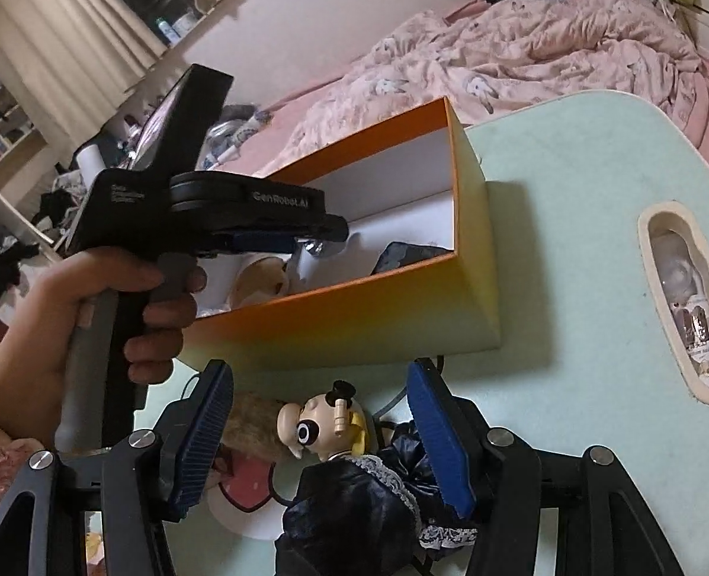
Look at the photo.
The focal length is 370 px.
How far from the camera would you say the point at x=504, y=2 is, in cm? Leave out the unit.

78.5

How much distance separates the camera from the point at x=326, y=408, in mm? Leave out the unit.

157

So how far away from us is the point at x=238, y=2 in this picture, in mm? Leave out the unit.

1103

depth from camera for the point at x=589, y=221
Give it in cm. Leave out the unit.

16.7

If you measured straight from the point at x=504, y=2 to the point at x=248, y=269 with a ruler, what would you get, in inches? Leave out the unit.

44.5

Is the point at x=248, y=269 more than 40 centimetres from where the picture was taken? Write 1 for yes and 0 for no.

0

